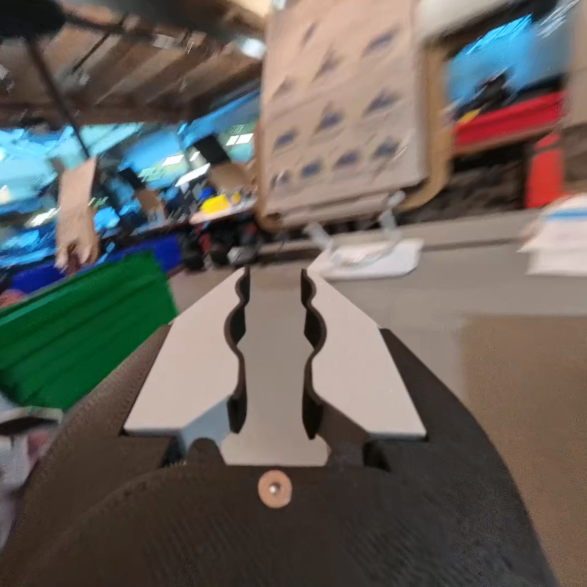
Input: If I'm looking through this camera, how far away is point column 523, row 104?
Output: About 1376 mm.
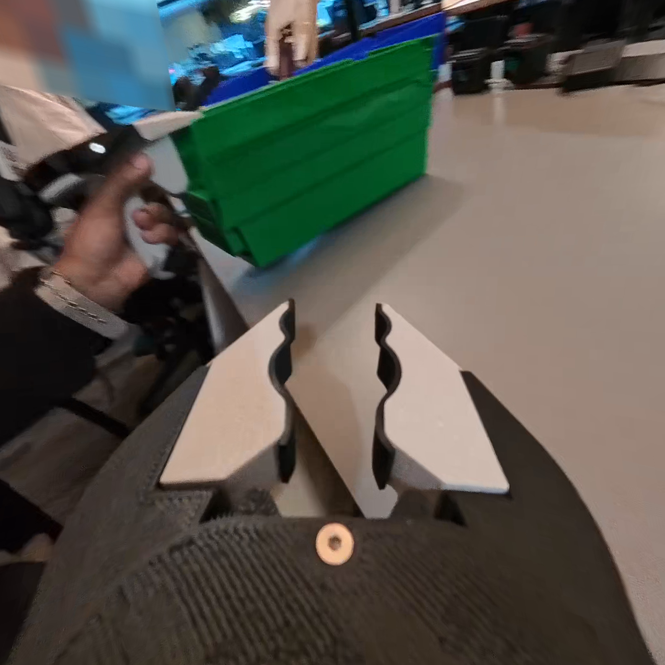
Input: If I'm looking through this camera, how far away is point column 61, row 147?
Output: About 678 mm.
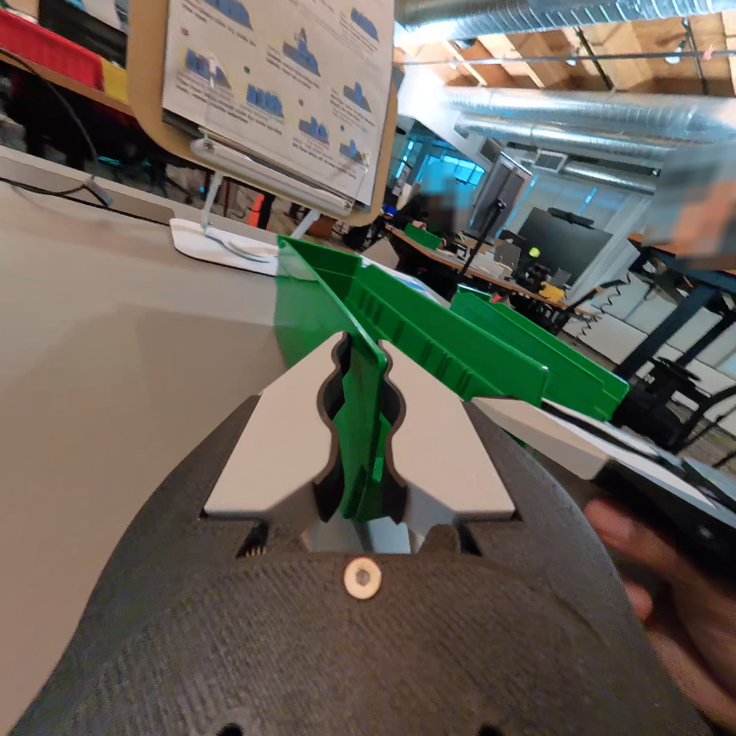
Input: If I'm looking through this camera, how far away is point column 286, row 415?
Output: About 88 mm.
